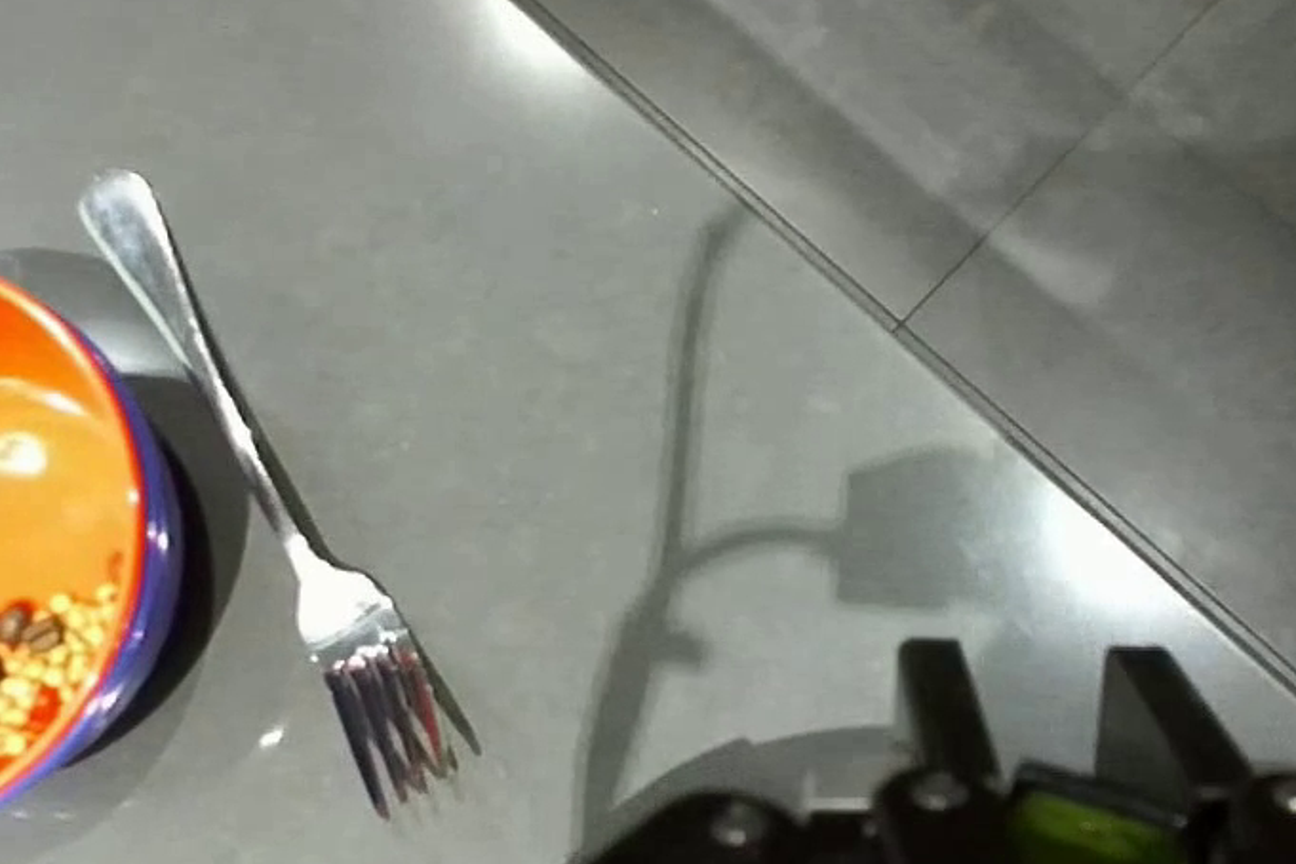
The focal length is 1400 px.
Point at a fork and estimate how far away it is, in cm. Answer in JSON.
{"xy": [231, 413], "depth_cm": 37.4}
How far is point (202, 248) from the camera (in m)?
0.39
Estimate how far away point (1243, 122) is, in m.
1.27
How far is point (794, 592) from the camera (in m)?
0.35
